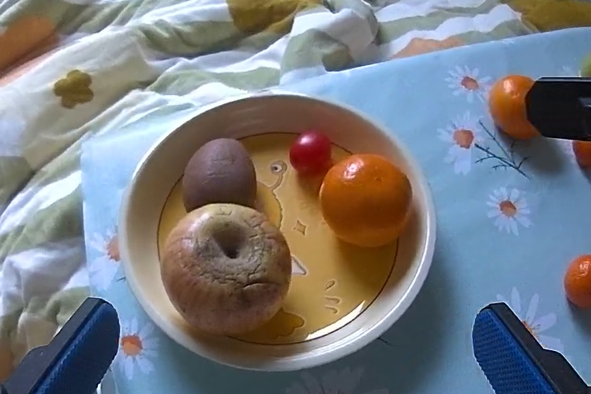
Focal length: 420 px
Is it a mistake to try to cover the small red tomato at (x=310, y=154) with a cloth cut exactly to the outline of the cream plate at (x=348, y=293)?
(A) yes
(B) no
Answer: (B)
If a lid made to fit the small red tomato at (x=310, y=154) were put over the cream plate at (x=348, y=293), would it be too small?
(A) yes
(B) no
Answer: (A)
